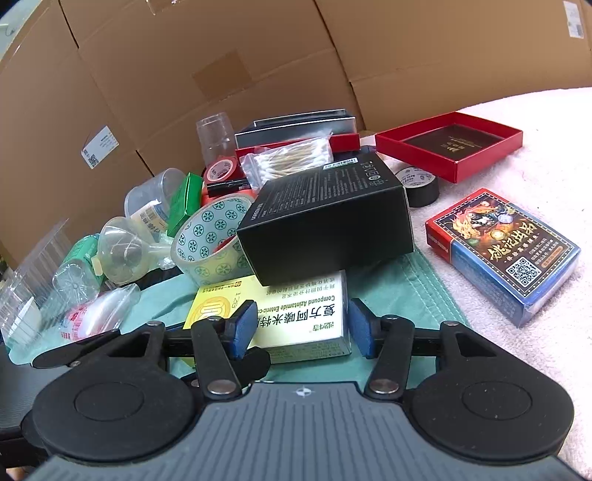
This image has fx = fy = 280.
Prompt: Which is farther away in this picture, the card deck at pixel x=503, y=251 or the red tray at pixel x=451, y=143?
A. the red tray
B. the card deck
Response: A

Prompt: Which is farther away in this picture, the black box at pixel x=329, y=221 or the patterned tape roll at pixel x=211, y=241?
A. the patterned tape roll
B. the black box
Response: A

